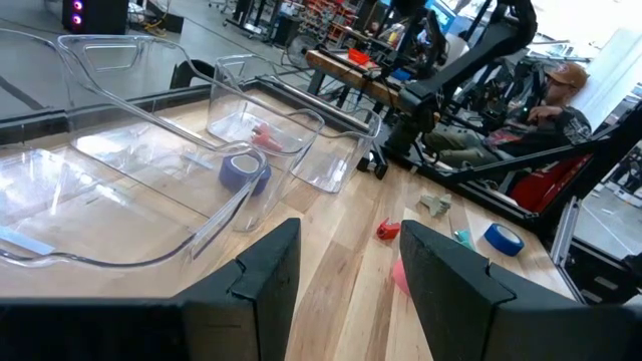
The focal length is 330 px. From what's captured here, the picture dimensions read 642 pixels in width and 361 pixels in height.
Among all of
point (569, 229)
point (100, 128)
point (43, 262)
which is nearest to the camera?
point (43, 262)

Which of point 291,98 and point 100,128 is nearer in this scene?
point 100,128

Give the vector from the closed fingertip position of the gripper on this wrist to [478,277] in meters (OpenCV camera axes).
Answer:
(0.022, 0.000, -0.042)

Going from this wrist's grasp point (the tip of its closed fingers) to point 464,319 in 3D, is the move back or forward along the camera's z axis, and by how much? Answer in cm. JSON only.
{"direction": "back", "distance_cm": 4.2}

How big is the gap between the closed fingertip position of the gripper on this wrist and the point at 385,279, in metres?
0.29

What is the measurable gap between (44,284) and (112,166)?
6.23 inches

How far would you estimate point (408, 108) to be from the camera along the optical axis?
0.70m

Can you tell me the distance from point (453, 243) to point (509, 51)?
0.77 m

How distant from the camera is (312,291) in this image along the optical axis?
31.7 centimetres

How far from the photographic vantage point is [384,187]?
60.2 cm

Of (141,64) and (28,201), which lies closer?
(28,201)

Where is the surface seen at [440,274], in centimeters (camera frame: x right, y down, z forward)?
(2.8, 2.2, 7.8)

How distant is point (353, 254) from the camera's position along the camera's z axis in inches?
15.54

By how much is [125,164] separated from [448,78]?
2.049 feet

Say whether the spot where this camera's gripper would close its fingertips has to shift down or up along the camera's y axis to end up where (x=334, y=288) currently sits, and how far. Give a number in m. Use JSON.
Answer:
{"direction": "down", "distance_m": 0.088}

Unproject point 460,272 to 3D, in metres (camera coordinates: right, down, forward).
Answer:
(0.030, 0.019, 0.070)

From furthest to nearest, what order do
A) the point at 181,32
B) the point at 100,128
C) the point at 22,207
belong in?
1. the point at 181,32
2. the point at 100,128
3. the point at 22,207

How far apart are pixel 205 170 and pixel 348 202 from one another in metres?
0.21

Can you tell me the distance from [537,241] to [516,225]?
51 mm

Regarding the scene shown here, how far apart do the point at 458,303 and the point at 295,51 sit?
15.471 ft

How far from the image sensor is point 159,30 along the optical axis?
4028mm

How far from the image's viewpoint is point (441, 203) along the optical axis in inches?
23.54

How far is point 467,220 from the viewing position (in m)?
0.64

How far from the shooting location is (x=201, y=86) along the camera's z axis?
0.60m

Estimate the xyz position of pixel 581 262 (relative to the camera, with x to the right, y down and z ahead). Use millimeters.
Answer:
(583, 178, 725)

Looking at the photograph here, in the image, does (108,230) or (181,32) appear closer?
(108,230)

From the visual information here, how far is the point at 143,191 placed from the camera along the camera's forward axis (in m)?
0.34
